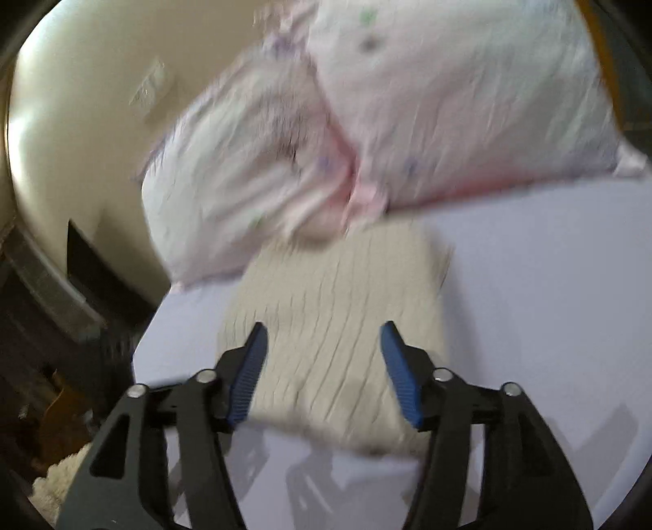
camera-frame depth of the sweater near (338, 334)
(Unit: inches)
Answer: Estimated at 7.4 in.
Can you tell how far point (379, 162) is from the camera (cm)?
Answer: 28.8 cm, roughly.
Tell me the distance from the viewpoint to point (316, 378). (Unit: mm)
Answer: Maybe 165 mm.
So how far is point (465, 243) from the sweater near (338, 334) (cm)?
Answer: About 16.6 cm apart.
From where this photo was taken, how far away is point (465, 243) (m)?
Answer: It's 0.237 m away.
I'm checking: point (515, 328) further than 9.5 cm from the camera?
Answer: Yep
